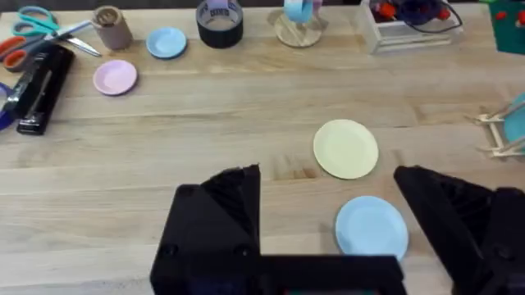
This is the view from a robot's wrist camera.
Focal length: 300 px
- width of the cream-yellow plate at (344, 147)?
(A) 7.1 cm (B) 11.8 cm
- (B)
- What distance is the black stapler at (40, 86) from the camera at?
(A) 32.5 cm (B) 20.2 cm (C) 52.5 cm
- (C)
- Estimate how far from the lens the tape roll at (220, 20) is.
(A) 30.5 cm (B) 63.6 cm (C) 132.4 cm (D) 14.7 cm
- (B)
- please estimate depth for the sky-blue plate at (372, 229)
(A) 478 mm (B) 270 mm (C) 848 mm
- (A)
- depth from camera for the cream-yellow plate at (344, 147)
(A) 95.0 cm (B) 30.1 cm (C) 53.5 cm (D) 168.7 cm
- (C)
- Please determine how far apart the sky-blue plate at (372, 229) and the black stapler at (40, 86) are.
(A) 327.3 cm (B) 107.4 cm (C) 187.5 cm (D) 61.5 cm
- (D)
